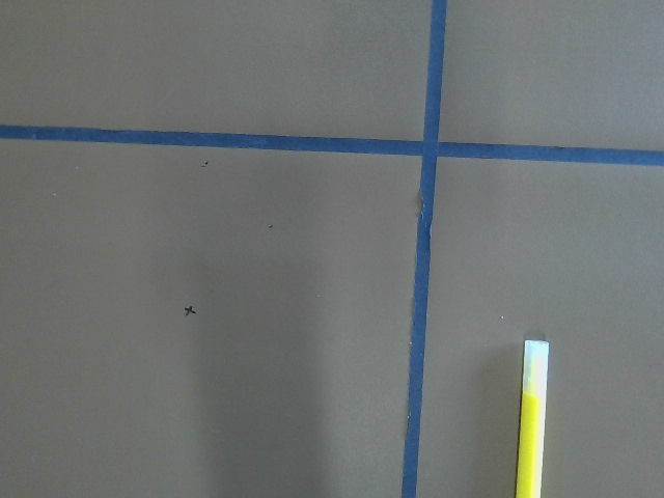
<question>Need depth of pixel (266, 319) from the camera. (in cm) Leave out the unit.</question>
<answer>34.7</answer>
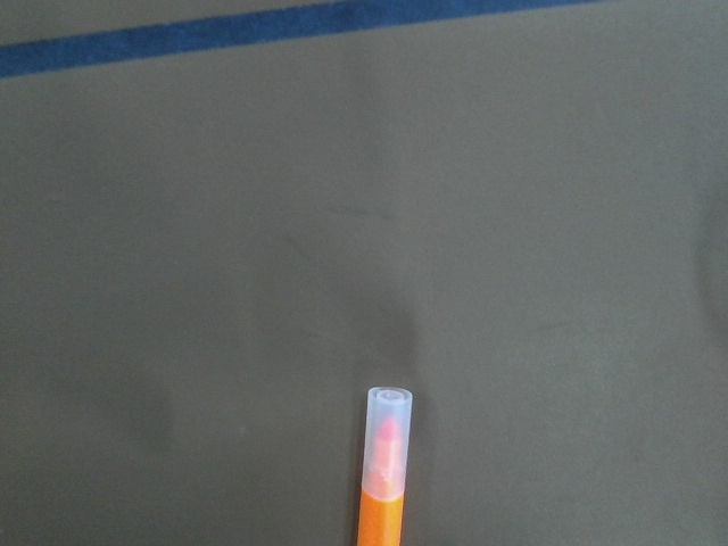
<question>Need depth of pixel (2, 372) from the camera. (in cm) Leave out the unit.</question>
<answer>18.8</answer>
